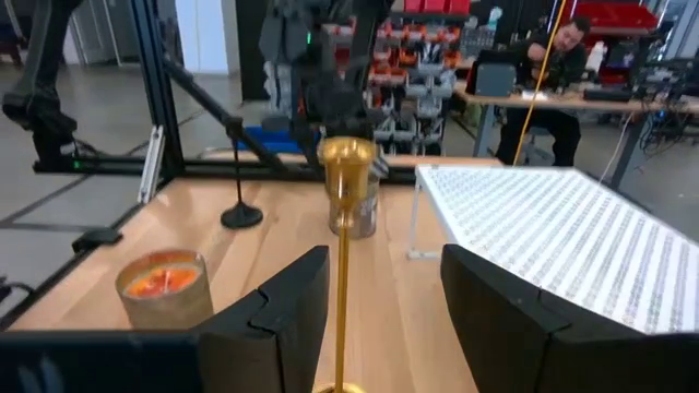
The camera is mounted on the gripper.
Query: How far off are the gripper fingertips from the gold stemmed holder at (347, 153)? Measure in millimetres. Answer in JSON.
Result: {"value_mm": 88}
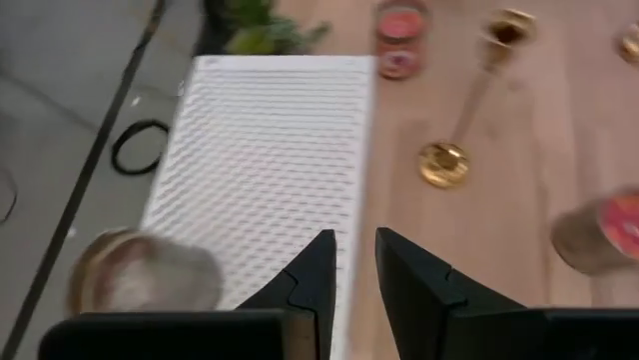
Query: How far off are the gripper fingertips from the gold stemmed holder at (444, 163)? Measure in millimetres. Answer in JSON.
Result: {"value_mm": 353}
